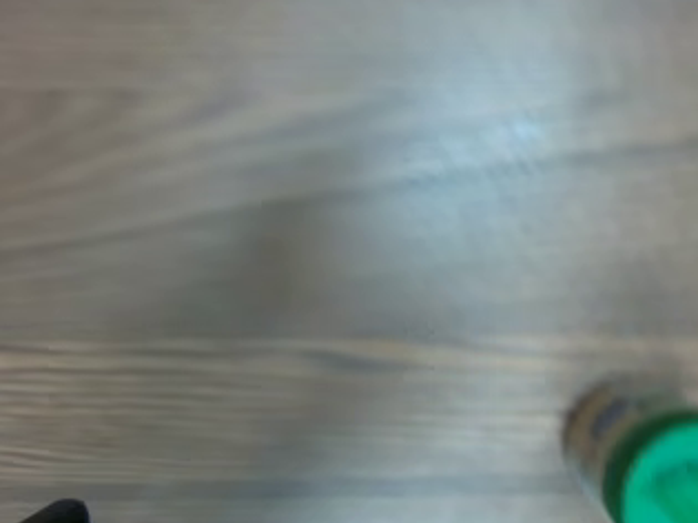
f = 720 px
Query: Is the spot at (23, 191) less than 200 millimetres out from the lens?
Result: No
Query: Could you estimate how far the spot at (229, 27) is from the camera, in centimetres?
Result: 35.3 centimetres
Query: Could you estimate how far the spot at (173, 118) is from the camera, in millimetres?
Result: 356 millimetres
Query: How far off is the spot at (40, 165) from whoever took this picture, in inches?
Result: 14.1 inches
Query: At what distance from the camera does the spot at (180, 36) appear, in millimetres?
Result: 354 millimetres
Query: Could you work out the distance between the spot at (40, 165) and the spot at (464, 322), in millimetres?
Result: 219 millimetres
